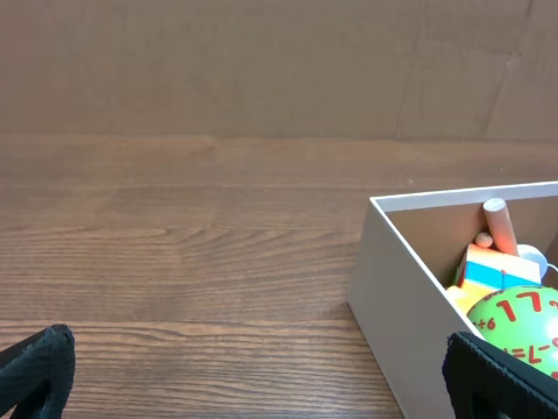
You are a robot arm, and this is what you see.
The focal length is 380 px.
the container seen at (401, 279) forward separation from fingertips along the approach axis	0.115 m
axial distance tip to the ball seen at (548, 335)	0.052 m
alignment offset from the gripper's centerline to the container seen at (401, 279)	right: 0.084 m, then down: 0.065 m
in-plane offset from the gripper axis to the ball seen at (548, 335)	right: 0.126 m, then down: 0.049 m
